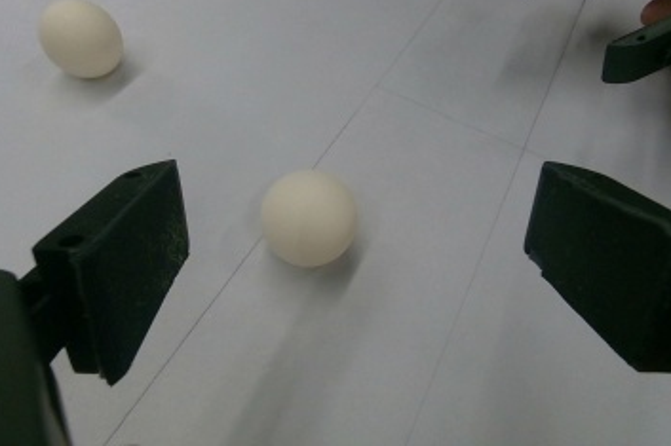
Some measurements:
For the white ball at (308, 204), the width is 3.7 centimetres.
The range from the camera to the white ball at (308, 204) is 15.6 centimetres.
